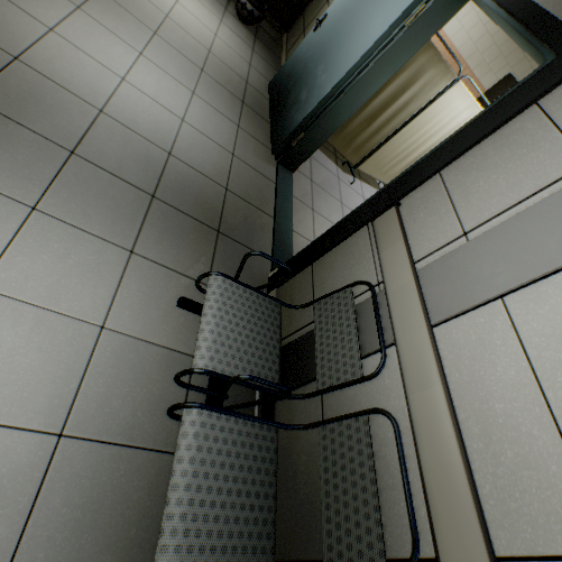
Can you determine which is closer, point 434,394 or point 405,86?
point 434,394

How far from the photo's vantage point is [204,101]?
134 inches

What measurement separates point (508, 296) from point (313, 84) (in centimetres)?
300

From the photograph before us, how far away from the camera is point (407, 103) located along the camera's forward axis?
160 inches

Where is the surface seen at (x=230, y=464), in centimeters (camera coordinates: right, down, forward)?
(-19, 70, 141)

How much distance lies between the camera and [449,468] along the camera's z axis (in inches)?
46.4

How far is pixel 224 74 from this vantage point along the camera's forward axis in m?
3.93

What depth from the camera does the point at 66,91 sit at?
7.83ft

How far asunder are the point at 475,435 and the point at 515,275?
59 centimetres

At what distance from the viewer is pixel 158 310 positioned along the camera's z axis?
207cm

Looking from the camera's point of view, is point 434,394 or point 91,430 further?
point 91,430

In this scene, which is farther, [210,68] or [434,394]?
[210,68]

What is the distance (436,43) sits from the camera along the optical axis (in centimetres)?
591

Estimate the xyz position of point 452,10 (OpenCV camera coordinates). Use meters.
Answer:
(1.31, -2.06, 2.59)

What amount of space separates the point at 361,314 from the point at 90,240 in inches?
59.3

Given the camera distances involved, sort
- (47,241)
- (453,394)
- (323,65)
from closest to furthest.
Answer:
(453,394) → (47,241) → (323,65)

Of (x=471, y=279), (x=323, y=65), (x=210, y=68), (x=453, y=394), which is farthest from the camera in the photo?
(x=210, y=68)

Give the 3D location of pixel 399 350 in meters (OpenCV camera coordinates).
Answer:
(0.51, 0.30, 1.52)

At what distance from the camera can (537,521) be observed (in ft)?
3.22

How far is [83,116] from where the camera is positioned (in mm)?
2379

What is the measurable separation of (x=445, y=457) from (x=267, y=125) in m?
3.75

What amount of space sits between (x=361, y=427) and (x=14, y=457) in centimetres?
132

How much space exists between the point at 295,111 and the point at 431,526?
3.51 m
